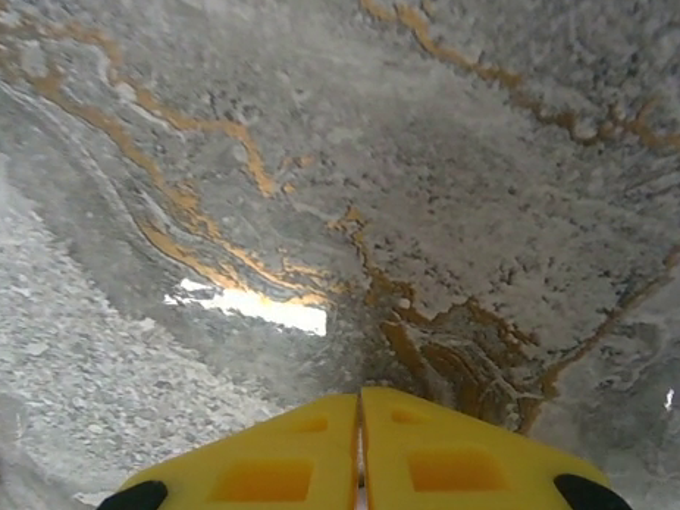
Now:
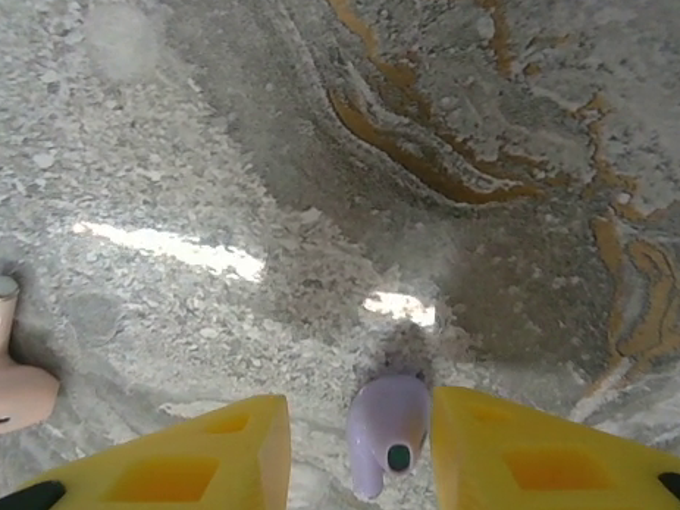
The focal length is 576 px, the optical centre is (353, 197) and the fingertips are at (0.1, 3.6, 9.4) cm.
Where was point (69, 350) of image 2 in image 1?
out of view
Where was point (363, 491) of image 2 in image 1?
out of view
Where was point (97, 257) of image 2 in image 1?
[0, 362]
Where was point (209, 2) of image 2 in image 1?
[32, 148]
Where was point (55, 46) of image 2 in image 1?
out of view
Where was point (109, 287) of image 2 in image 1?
[13, 387]
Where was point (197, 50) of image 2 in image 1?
[32, 188]
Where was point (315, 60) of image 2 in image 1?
[117, 191]
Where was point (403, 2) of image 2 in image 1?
[170, 137]
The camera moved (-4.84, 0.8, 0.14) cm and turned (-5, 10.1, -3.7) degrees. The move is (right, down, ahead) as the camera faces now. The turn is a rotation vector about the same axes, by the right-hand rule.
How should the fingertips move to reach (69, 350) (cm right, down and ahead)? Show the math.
Match in image 1: out of view, so can't triangulate
Depth by eye ~ 11.5 cm
Right of the camera = (x - centre x) * depth / focal length = (69 - 353) * 11.5 / 576 = -5.7 cm
Down from the camera = (y - centre y) * depth / focal length = (350 - 197) * 11.5 / 576 = 3.1 cm
From the fingertips = (right, down, depth) - fingertips = (-5.7, 3.1, 11.5) - (0.1, 3.6, 9.4) = (-5.8, -0.5, 2.1) cm
Between the fingers? no
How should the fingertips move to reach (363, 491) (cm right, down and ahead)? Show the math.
Match in image 1: out of view, so can't triangulate
Depth by eye ~ 10.2 cm
Right of the camera = (x - centre x) * depth / focal length = (363 - 353) * 10.2 / 576 = 0.2 cm
Down from the camera = (y - centre y) * depth / focal length = (491 - 197) * 10.2 / 576 = 5.2 cm
From the fingertips = (right, down, depth) - fingertips = (0.2, 5.2, 10.2) - (0.1, 3.6, 9.4) = (0.1, 1.6, 0.8) cm
Between the fingers? no
